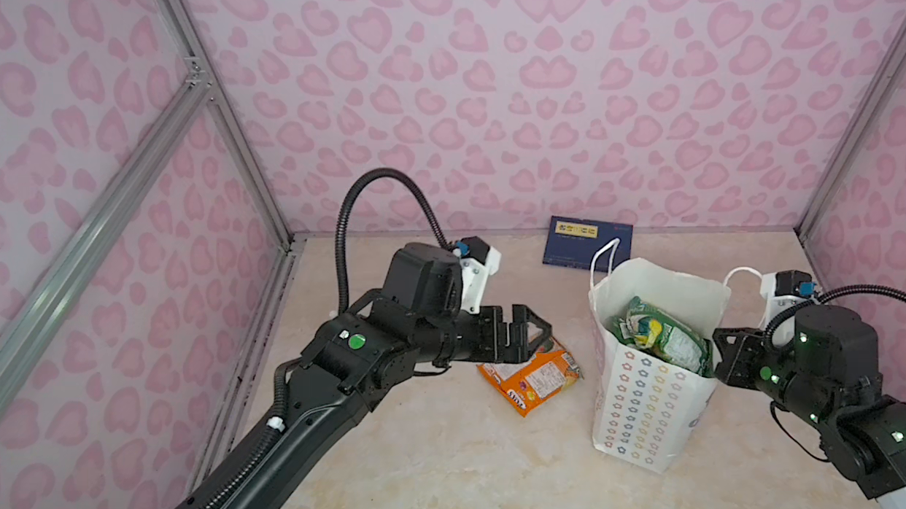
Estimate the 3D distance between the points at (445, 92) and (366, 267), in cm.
41.6
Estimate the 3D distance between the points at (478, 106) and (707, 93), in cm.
42.7
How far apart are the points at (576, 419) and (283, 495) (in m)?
0.59
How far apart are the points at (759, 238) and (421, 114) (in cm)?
78.8
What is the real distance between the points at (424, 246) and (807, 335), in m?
0.39
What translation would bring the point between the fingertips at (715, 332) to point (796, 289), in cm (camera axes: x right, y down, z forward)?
5.0, -6.0, -11.3
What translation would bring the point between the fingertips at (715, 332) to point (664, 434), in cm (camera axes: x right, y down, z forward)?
-4.9, 15.6, 7.1
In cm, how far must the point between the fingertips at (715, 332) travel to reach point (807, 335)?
20.6
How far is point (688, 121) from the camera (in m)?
1.06
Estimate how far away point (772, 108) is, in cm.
103.9
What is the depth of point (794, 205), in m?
1.22
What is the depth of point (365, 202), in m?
1.19
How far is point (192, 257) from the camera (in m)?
0.94
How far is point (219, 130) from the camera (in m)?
1.01
